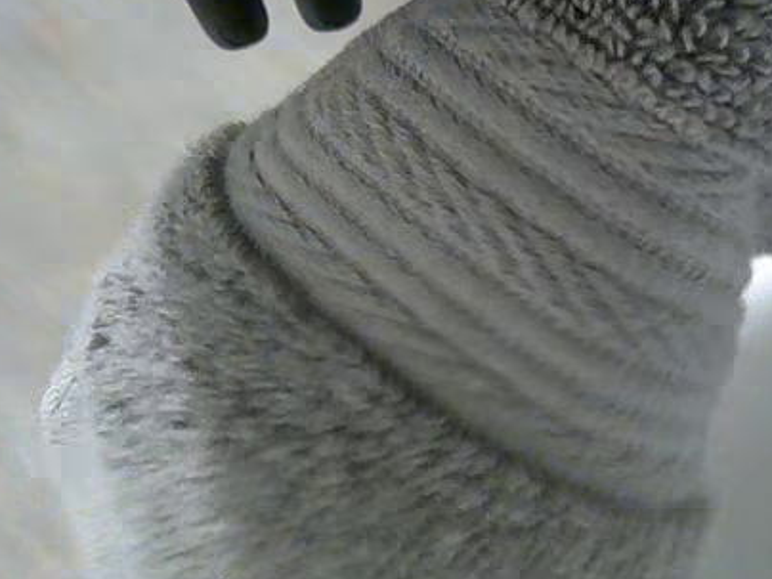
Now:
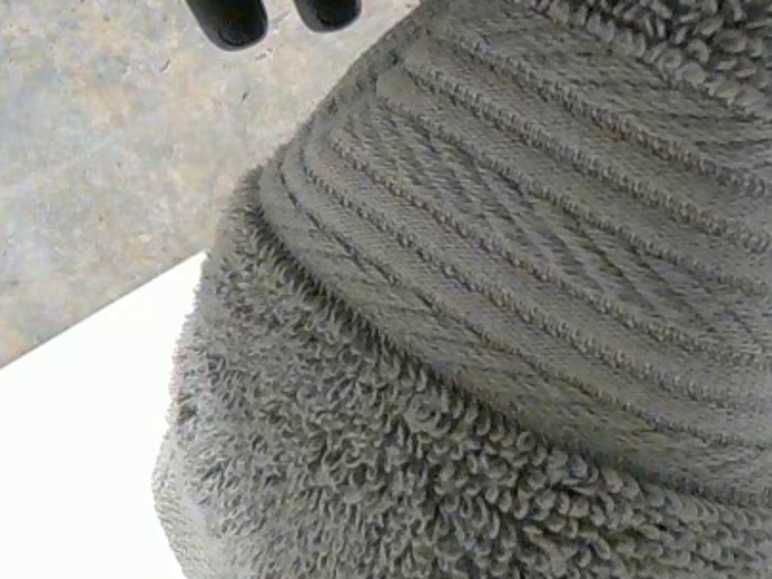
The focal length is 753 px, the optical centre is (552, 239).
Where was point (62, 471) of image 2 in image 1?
out of view
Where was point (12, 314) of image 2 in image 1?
[49, 574]
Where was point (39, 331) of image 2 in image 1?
out of view
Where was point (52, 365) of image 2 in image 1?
out of view
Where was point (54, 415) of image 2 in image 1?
out of view
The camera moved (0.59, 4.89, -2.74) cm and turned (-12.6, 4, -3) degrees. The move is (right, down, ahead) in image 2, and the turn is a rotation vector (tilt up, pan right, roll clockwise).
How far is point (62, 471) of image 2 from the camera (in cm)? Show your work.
Same point in image 1: out of view, so can't triangulate
Depth: about 44.2 cm
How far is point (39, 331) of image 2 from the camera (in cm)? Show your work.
Same point in image 1: out of view, so can't triangulate
Depth: about 63.4 cm
